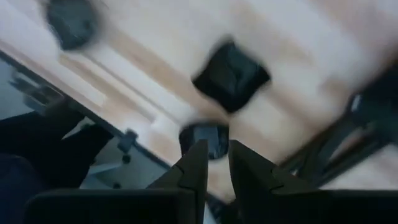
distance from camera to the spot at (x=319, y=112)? It's about 30.8 centimetres away.
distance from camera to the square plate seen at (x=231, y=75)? It's about 29.2 centimetres away.
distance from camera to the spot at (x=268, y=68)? It's about 30.0 centimetres away.
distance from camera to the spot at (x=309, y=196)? It's about 4.1 centimetres away.
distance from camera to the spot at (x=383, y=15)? It's about 24.3 centimetres away.
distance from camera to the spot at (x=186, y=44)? It's about 31.1 centimetres away.
